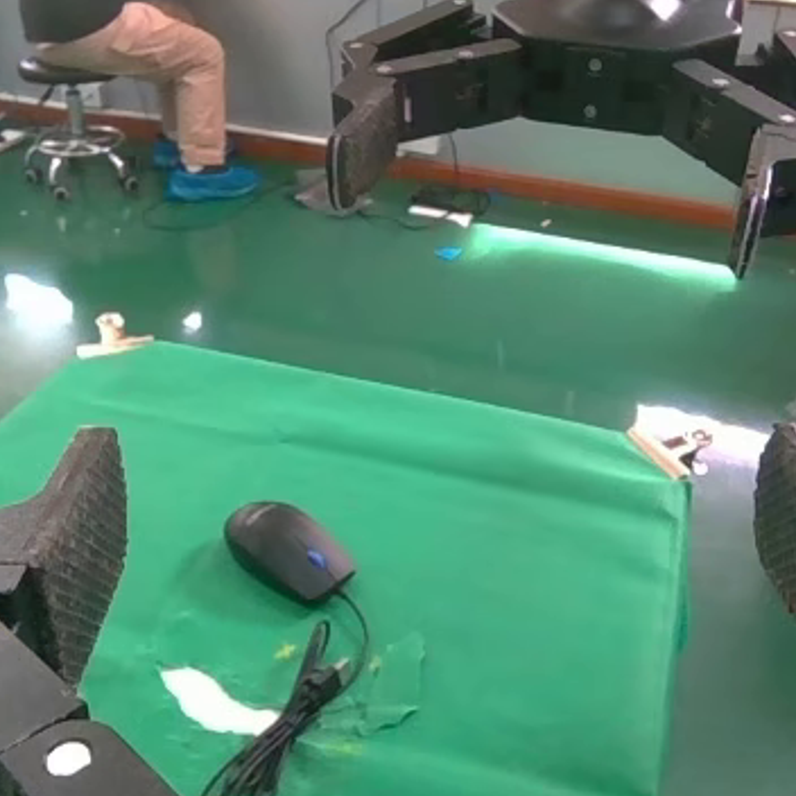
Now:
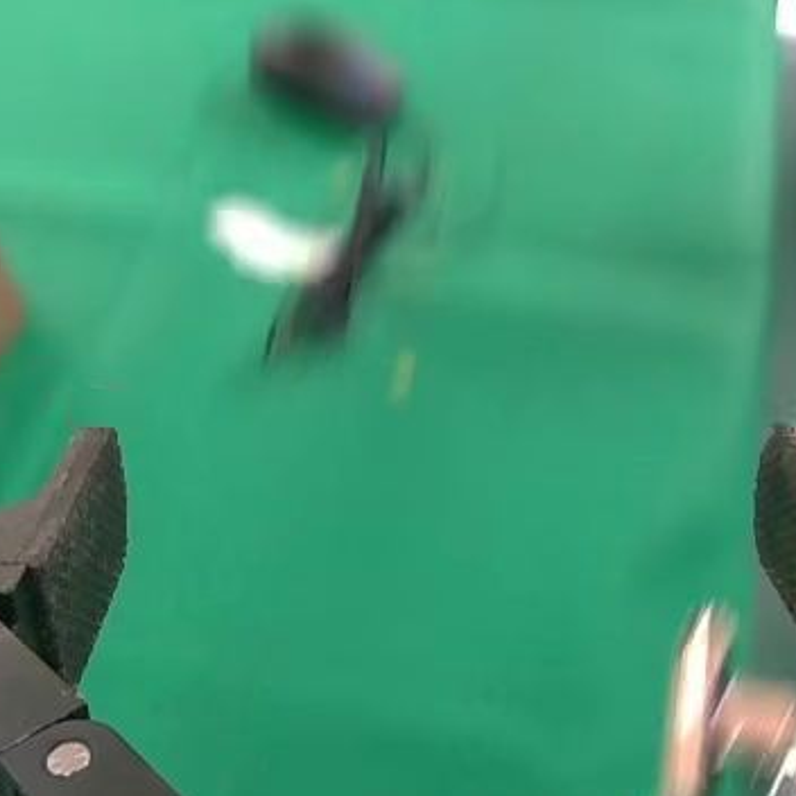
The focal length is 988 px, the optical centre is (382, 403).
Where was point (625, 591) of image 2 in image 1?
out of view
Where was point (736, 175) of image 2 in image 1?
[644, 669]
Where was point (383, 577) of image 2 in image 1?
out of view
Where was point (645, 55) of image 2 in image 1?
[572, 547]
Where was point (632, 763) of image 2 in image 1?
out of view
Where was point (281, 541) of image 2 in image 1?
out of view
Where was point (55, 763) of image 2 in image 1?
on the gripper
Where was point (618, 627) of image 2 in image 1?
out of view
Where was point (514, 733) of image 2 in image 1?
out of view
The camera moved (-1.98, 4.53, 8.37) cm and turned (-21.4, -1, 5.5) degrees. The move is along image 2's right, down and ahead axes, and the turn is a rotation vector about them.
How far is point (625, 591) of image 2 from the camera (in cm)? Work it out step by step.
Same point in image 1: out of view, so can't triangulate
Depth: about 43.3 cm
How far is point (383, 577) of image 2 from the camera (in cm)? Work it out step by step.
Same point in image 1: out of view, so can't triangulate
Depth: about 44.2 cm
